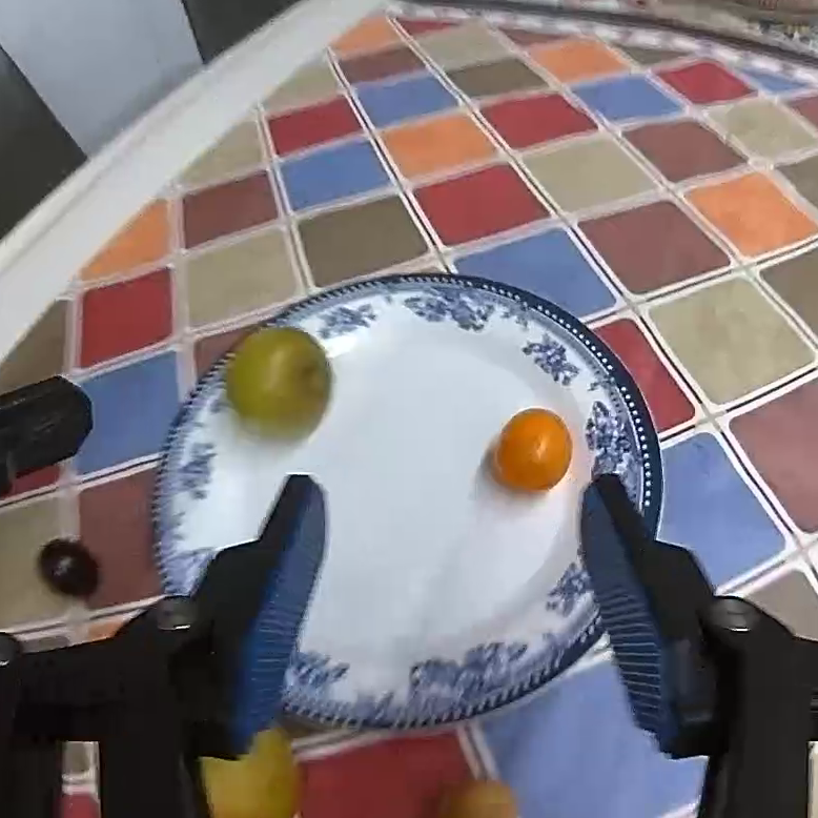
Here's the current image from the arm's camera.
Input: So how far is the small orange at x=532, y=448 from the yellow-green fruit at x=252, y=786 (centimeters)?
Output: roughly 16.2 cm
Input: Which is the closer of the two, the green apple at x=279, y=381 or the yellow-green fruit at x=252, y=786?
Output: the yellow-green fruit
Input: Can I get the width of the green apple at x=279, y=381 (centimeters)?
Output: roughly 4.7 cm
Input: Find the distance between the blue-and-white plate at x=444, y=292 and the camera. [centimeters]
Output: roughly 32.6 cm
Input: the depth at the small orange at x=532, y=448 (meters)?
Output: roughly 0.248 m
